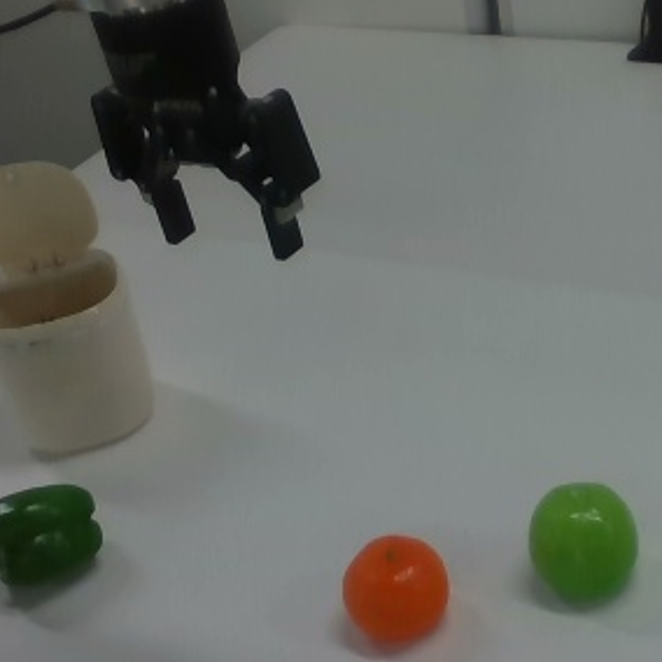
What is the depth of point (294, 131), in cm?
81.8
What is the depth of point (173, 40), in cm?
78.6
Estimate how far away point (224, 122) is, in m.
0.82
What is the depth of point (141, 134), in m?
0.89
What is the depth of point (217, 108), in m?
0.81
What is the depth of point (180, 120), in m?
0.84
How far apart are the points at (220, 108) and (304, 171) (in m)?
0.06
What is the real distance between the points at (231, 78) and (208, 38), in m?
0.03
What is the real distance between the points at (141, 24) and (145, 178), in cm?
12.7
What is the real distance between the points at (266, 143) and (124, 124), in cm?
12.3
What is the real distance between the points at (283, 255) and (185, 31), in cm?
14.6
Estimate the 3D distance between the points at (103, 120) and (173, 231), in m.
0.08
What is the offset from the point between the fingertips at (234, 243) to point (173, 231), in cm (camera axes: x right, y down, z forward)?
-4.1, -0.8, 1.5
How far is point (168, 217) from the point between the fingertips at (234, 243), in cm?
4.7
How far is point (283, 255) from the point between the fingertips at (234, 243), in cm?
5.1
